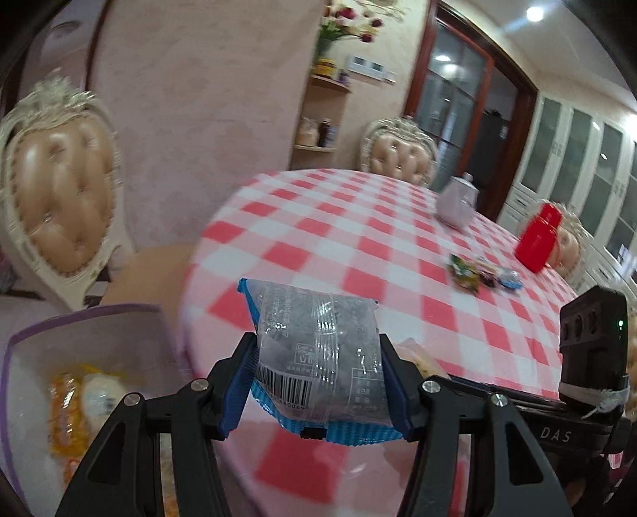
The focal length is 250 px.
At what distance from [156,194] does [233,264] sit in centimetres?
93.1

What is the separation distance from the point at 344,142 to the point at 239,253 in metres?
1.281

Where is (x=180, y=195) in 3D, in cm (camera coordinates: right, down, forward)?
(-59.5, -35.7, 94.1)

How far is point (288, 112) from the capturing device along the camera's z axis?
85.6 centimetres

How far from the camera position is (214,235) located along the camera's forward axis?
1.088 feet

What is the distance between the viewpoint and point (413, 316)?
11.03 inches

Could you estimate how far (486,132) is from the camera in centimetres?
189.6

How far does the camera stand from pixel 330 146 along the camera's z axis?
3.812 ft

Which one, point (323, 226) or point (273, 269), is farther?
point (323, 226)

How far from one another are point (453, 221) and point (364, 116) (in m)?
1.010

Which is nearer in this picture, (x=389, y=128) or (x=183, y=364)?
(x=183, y=364)

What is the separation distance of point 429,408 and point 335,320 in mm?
60

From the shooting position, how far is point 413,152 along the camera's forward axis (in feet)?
4.192

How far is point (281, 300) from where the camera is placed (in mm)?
121

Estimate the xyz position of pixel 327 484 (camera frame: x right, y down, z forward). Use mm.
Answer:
(9, 141, 120)

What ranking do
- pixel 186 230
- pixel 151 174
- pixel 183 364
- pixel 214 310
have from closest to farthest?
pixel 183 364 < pixel 214 310 < pixel 151 174 < pixel 186 230

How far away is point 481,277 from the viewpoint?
0.396 metres

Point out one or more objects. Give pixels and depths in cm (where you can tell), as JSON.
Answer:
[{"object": "orange-and-yellow wrapped snack", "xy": [76, 402]}, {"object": "red container", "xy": [538, 239]}, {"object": "pale lilac pot", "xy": [458, 199], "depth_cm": 57.1}]
